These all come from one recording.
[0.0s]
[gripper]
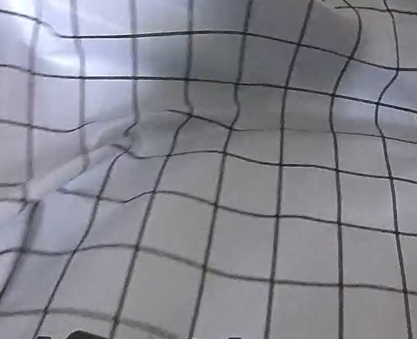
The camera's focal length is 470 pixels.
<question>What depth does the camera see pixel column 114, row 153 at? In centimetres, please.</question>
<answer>27.3 cm</answer>
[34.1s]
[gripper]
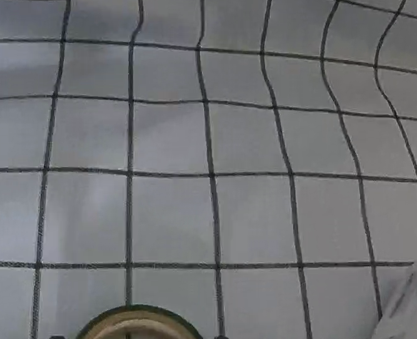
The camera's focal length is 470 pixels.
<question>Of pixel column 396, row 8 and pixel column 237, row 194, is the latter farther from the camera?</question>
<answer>No</answer>
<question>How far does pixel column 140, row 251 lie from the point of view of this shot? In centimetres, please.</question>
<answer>17.1 cm</answer>
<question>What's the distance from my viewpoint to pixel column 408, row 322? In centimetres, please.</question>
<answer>14.0 cm</answer>
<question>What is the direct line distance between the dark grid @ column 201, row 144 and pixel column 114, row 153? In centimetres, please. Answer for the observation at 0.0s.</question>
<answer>5.4 cm</answer>
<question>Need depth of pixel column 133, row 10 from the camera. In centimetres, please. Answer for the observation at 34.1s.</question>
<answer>20.8 cm</answer>
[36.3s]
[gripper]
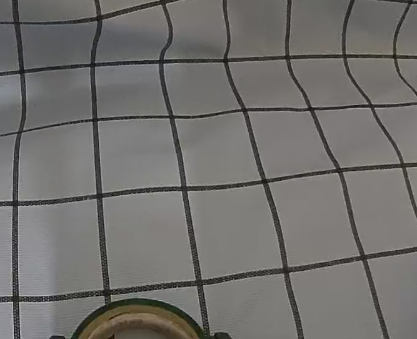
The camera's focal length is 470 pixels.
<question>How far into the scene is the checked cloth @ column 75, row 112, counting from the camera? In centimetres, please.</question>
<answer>20.6 cm</answer>
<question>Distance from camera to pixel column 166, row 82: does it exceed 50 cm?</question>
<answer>No</answer>
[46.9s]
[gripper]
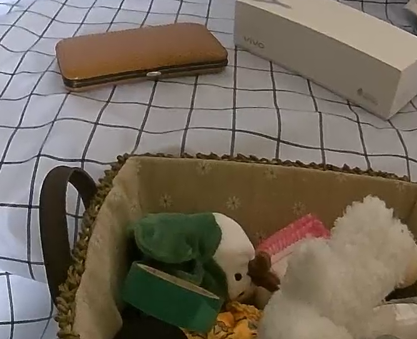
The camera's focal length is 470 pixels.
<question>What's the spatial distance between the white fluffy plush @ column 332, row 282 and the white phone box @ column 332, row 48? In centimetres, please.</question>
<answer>25.0 cm</answer>
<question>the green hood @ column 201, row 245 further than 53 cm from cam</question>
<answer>No</answer>
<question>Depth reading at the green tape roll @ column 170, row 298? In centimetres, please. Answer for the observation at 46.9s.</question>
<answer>19.7 cm</answer>
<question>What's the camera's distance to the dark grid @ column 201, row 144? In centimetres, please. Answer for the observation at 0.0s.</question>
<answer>28.7 cm</answer>
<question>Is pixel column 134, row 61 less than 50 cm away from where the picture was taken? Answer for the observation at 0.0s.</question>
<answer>Yes</answer>
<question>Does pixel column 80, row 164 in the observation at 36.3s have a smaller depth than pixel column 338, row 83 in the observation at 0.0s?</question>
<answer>Yes</answer>
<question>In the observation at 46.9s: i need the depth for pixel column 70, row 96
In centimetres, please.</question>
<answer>36.7 cm</answer>
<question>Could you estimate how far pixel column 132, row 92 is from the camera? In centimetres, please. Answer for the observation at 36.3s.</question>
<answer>21.8 cm</answer>
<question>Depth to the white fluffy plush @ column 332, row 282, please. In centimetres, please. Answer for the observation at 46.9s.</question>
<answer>19.8 cm</answer>
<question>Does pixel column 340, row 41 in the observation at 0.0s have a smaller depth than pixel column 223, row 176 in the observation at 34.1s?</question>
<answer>No</answer>
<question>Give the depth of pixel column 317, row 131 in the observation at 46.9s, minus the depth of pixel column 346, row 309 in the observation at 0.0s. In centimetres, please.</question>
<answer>14.6 cm</answer>
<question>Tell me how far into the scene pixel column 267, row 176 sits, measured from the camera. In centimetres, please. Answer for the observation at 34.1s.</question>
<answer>20.0 cm</answer>
